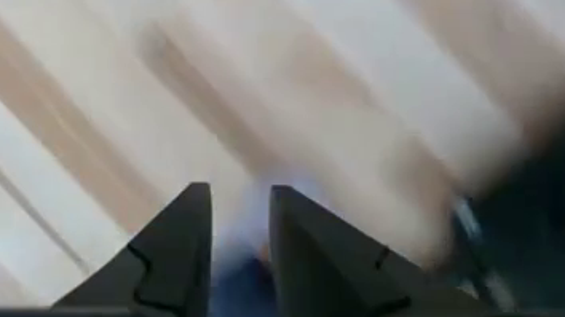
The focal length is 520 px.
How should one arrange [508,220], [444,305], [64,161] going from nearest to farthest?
[444,305] < [508,220] < [64,161]

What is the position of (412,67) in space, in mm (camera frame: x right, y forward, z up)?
(73, 310, 53)

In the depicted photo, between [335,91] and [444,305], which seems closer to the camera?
[444,305]

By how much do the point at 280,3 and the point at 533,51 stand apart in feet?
0.462

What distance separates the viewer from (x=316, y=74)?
1.021 ft

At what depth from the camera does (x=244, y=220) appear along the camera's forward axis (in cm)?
33.3

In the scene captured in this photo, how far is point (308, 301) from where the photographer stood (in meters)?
0.085

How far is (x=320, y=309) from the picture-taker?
0.265 feet

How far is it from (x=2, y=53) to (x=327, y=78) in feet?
0.688

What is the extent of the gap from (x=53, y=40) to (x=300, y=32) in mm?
156

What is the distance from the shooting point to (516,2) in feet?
0.986

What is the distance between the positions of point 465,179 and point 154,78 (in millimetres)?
194

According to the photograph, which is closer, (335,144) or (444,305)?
(444,305)

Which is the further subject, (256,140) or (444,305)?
(256,140)

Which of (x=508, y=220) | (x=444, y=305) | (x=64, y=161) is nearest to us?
(x=444, y=305)

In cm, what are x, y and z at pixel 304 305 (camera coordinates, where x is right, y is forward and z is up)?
(0.3, 8.7, -2.3)

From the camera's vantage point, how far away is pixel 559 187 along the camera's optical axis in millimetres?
275

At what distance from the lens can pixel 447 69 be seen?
309 millimetres

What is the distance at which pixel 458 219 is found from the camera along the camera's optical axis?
321 millimetres

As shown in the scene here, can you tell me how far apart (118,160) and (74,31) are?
0.088 metres

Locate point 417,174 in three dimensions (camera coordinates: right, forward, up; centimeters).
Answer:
(7.7, 32.4, -0.8)

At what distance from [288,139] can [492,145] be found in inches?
4.52

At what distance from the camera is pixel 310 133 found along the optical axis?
319mm
